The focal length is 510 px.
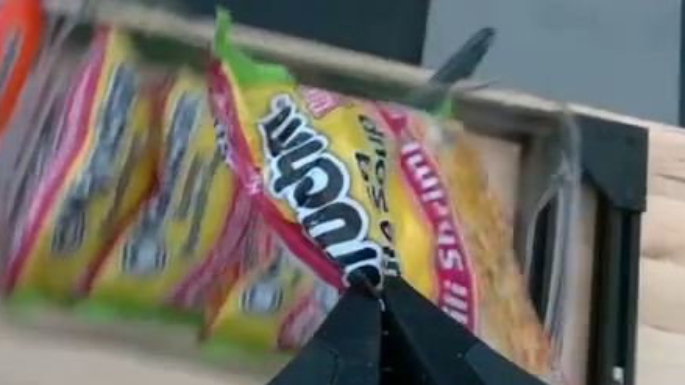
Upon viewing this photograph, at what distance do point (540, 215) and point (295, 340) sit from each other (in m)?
0.192

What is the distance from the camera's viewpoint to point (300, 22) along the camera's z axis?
35.8 centimetres

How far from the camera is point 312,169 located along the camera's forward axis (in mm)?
124

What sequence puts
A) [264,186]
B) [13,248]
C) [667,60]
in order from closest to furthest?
[264,186] < [13,248] < [667,60]

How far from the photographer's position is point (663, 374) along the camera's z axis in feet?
1.033

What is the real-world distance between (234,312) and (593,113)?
283 mm

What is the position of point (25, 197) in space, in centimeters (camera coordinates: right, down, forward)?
(-13.7, 0.2, 21.7)

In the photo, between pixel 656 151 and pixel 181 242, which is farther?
pixel 656 151

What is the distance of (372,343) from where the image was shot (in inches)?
2.92

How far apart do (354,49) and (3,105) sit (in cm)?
21.2

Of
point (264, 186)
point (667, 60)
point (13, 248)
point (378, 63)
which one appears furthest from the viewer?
point (667, 60)

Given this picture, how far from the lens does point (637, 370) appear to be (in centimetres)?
31.3

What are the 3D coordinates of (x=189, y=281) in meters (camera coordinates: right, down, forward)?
(-0.074, 0.043, 0.243)

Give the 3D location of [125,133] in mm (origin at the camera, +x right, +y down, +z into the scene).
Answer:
(-101, -27, 237)

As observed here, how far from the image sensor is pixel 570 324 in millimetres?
319

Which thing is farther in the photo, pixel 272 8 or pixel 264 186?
pixel 272 8

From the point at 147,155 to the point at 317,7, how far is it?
0.601 feet

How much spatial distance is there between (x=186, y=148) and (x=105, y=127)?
1.46 inches

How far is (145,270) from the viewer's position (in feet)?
0.773

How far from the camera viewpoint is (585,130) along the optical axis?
358 millimetres

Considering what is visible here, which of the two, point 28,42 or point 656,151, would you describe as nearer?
point 28,42

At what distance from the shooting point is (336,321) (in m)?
0.082

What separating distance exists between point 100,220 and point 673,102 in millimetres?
1556
